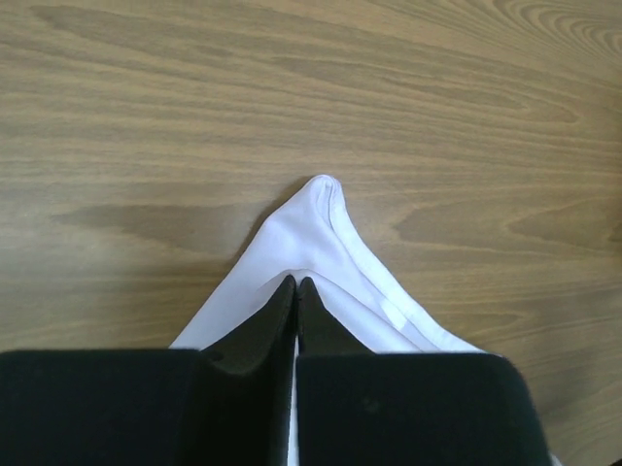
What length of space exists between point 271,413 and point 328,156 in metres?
0.185

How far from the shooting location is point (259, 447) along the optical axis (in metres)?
0.065

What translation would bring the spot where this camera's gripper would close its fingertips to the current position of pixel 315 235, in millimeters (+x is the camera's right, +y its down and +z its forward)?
(7, -20, 70)

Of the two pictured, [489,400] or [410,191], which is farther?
[410,191]

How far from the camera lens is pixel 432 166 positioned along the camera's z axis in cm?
26.3

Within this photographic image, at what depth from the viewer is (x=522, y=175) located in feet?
0.983

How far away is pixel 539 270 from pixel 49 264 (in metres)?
0.338

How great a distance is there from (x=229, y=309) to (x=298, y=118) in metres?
0.116

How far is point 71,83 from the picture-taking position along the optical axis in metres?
0.177

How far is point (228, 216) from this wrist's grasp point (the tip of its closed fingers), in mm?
77

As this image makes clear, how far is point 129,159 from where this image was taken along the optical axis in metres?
0.187

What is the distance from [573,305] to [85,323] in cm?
36.9

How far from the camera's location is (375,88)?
24.3 centimetres

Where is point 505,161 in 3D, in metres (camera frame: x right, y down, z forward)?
(0.148, -0.059, 0.292)

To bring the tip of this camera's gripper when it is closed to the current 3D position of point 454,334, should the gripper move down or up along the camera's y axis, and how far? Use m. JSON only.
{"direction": "down", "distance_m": 0.051}

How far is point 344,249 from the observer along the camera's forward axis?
227 millimetres

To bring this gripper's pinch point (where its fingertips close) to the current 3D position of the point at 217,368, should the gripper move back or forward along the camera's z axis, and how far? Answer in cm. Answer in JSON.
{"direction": "back", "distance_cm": 10.7}

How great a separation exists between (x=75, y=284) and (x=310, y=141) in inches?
5.70

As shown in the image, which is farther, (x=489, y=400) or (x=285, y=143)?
(x=285, y=143)

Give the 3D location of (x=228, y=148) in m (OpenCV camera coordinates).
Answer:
(-0.046, -0.049, 0.207)

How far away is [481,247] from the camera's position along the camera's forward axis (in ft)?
0.930

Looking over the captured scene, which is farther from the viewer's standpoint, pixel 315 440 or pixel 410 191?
pixel 410 191

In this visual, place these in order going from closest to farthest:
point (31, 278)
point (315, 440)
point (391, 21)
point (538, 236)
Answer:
point (315, 440)
point (31, 278)
point (391, 21)
point (538, 236)

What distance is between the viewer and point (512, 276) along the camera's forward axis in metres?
0.298

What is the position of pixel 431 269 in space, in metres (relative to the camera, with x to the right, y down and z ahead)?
(0.082, 0.022, 0.264)

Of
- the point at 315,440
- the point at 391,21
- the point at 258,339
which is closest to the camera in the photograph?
the point at 315,440

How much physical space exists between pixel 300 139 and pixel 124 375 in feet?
0.666
